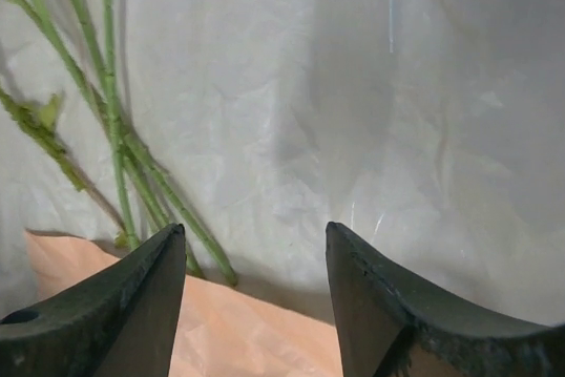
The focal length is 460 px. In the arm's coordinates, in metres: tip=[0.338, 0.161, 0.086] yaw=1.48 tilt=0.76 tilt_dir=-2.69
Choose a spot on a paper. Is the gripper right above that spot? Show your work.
Paper: pixel (254, 367)
Where the gripper would land: (331, 176)
Error right in the image ≈ -0.042 m
Error up in the image ≈ -0.119 m
Image right, in the arm's axes = (cos(yaw), sin(yaw)) = (cos(1.48), sin(1.48)) = (0.091, 0.996)
Image up, in the arm's axes = (-sin(yaw), cos(yaw)) = (-0.996, 0.091)
Move = error right × image right + error up × image up = -0.042 × (0.091, 0.996) + (-0.119) × (-0.996, 0.091) = (0.115, -0.053) m
New position = tip + move = (0.338, 0.161) + (0.115, -0.053) = (0.453, 0.108) m
Distance to move = √(0.115² + (-0.053)²) = 0.127 m
Lined up (within 0.02 m)? 0.127 ≥ 0.02, so no
